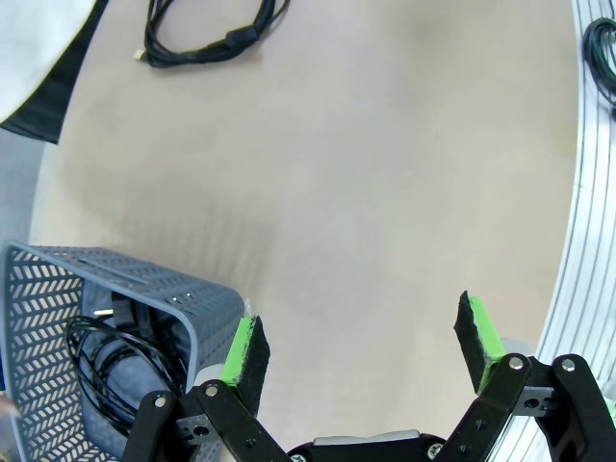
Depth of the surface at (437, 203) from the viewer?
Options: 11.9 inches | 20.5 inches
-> 11.9 inches
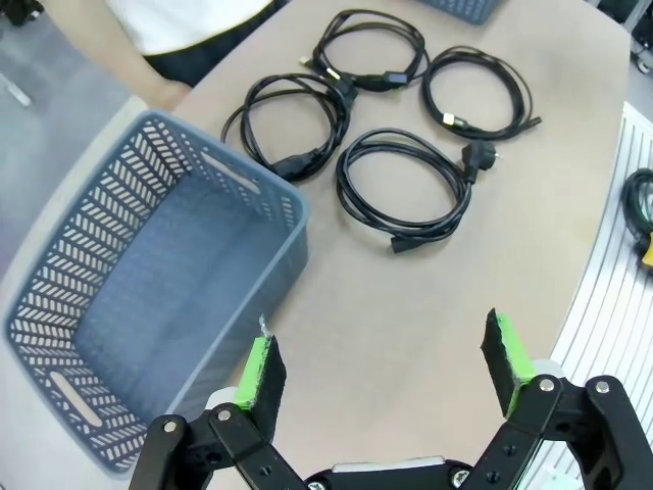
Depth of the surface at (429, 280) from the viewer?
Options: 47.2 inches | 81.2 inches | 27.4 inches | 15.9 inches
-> 15.9 inches
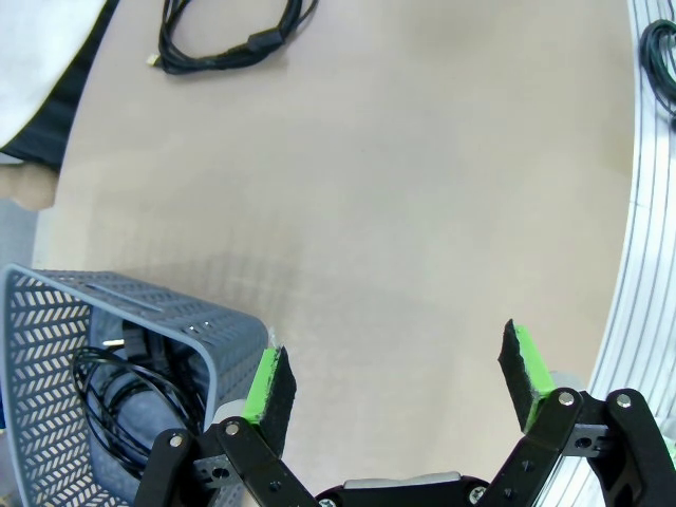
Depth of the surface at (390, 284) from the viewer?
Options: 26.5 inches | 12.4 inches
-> 12.4 inches
